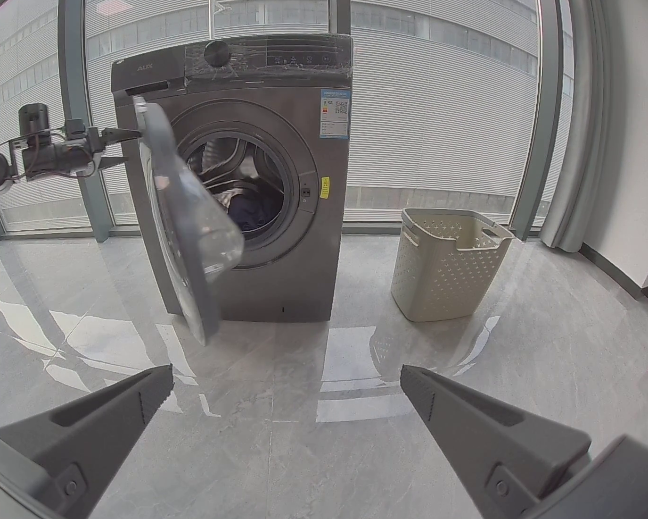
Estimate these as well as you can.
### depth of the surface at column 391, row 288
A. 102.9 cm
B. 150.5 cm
A. 102.9 cm

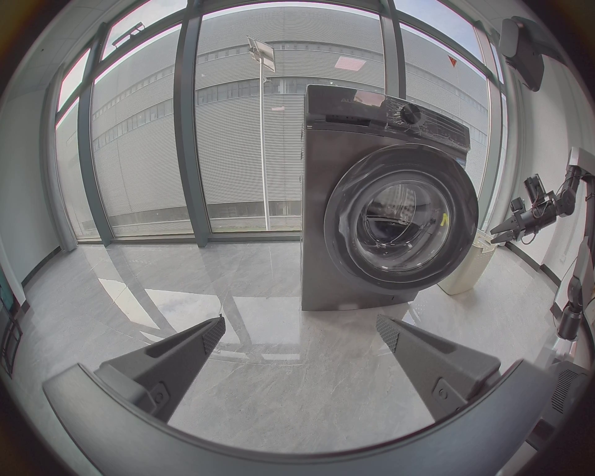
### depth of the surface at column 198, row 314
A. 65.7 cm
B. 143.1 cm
A. 65.7 cm

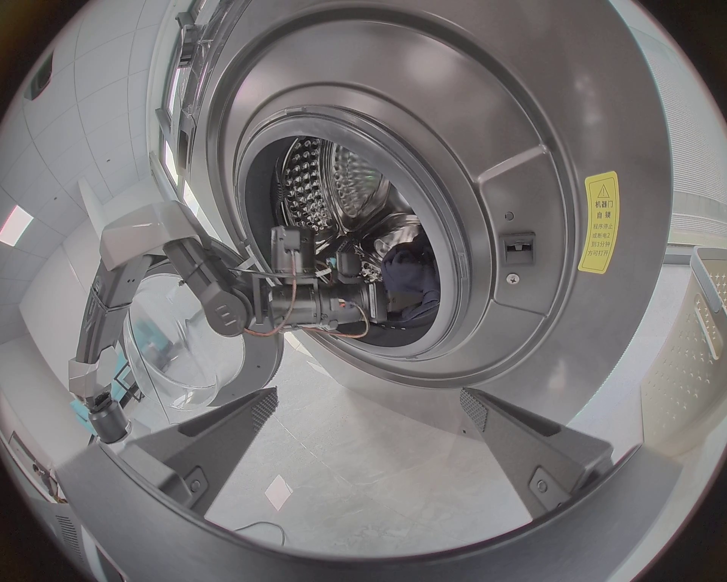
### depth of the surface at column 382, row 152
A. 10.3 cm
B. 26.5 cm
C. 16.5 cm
A. 10.3 cm

